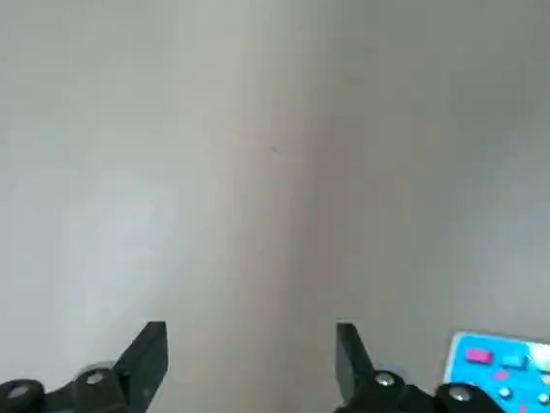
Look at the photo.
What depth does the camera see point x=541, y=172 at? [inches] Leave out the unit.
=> 13.0
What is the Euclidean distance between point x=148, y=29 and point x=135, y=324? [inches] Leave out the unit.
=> 10.5
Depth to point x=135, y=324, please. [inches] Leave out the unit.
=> 13.8
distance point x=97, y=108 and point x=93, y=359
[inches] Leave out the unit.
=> 9.3
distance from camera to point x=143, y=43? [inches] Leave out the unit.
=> 12.8
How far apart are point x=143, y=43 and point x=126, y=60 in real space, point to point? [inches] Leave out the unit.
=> 0.8
